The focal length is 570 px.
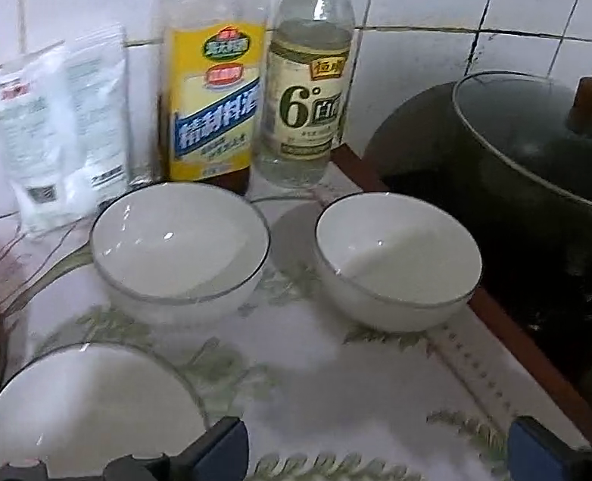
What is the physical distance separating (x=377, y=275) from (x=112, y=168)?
22.4cm

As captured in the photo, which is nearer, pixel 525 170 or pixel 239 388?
pixel 239 388

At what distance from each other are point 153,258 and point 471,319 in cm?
24.4

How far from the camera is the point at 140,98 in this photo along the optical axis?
0.458m

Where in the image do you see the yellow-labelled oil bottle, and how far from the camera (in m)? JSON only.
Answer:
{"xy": [210, 53], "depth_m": 0.395}

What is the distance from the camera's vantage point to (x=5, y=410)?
259 millimetres

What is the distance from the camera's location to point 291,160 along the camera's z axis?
1.644ft

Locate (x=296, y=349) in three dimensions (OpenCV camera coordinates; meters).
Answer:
(0.000, 0.073, 0.381)

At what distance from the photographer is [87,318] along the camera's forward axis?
0.375 m

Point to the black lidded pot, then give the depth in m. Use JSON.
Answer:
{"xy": [570, 169], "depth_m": 0.412}

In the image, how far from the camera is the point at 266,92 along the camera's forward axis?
1.570ft

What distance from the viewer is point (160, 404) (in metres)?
0.301

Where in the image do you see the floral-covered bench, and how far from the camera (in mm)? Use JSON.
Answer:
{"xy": [366, 402], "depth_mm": 353}

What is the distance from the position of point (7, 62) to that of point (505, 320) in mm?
436

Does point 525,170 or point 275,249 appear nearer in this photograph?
point 525,170

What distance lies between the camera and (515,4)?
575 mm

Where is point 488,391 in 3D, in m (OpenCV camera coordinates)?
(0.133, 0.104, 0.368)

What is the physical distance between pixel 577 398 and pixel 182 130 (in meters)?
0.359

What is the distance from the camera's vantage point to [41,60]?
37.3cm

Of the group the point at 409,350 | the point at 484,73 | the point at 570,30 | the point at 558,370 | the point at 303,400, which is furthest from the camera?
the point at 570,30
